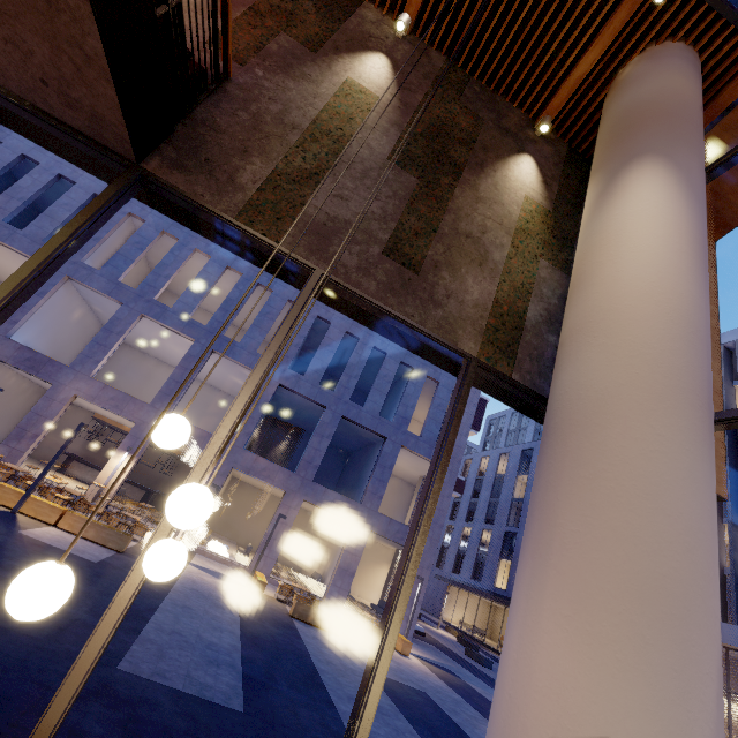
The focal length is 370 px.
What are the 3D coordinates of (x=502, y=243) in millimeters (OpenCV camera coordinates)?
(1802, -1693, 4992)

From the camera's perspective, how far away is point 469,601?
4372 cm

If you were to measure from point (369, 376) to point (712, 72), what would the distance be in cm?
2326

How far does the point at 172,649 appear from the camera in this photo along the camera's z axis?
6652 millimetres

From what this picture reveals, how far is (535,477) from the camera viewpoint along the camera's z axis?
3.10 meters

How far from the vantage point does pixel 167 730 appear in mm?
4531

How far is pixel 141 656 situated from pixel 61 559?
6445mm

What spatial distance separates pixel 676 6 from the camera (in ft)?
16.4

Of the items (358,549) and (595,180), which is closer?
(595,180)

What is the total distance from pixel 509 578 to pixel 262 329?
109ft

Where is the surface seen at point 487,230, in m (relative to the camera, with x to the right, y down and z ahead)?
(1.60, -1.88, 4.98)

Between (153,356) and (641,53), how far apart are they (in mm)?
28656

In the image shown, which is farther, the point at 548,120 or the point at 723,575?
the point at 723,575

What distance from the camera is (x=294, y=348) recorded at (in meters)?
21.6

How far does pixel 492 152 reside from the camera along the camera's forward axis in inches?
219

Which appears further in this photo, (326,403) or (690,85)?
(326,403)

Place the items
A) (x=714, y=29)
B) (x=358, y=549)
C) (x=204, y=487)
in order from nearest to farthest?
1. (x=204, y=487)
2. (x=714, y=29)
3. (x=358, y=549)

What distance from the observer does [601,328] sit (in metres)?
3.23

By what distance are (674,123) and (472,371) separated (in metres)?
3.76

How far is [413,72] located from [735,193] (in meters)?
5.90

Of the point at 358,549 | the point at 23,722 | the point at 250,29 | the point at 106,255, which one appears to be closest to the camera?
the point at 23,722

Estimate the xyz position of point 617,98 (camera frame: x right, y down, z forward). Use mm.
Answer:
(3491, -3799, 5184)

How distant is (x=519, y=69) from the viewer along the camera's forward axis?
236 inches
